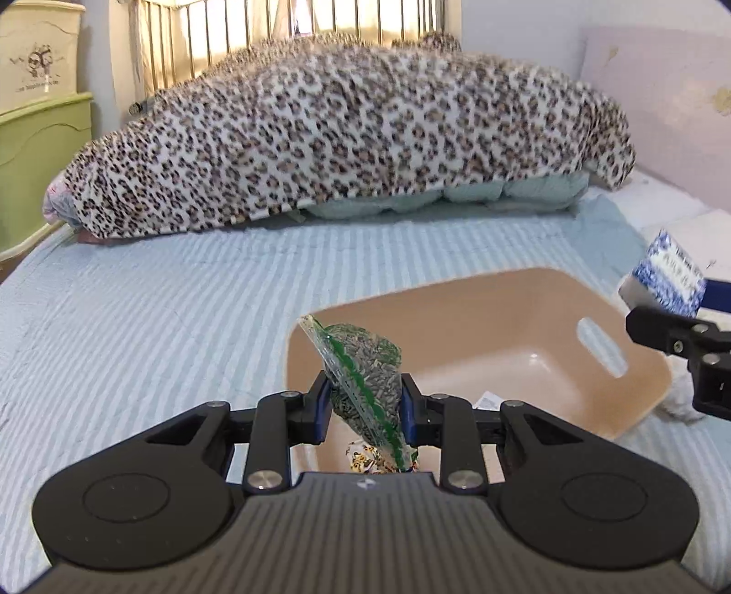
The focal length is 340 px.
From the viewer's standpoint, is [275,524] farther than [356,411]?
No

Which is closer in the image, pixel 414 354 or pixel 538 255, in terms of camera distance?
pixel 414 354

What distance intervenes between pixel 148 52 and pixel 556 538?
1.934 metres

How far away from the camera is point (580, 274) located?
506 millimetres

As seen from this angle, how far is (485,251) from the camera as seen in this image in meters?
0.575

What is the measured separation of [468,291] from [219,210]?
54.4 cm

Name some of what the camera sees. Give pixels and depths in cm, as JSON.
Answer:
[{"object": "bin", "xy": [639, 394], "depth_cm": 22.1}, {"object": "seed bag", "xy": [360, 370], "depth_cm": 12.3}]

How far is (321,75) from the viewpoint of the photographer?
0.564m

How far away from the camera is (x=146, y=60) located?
1.065 meters

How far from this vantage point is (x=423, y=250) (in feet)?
1.934

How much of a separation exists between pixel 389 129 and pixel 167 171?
1.553ft

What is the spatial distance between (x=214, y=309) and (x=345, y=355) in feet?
1.305

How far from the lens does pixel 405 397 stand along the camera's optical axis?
4.45 inches

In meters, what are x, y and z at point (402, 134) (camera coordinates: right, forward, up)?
(0.066, 0.578, 0.303)

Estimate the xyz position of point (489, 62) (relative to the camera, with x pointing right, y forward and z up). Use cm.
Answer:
(26.3, 57.0, 50.6)

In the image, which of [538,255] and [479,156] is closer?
[538,255]

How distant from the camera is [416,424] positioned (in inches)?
3.70

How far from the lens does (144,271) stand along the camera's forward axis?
1.854ft
